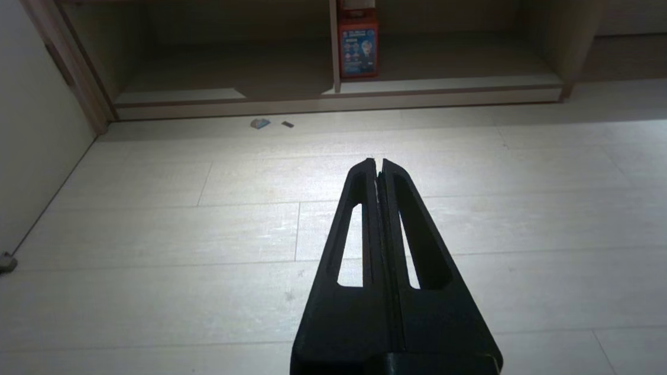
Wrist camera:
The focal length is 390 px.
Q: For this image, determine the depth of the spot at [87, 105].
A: approx. 49.4 in
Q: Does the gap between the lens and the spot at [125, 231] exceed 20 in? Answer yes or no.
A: yes
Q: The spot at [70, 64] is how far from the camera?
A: approx. 46.3 in
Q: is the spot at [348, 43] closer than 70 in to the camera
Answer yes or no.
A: yes
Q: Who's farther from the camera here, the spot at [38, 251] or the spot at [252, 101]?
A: the spot at [252, 101]
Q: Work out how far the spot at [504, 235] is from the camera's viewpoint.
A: approx. 36.5 in
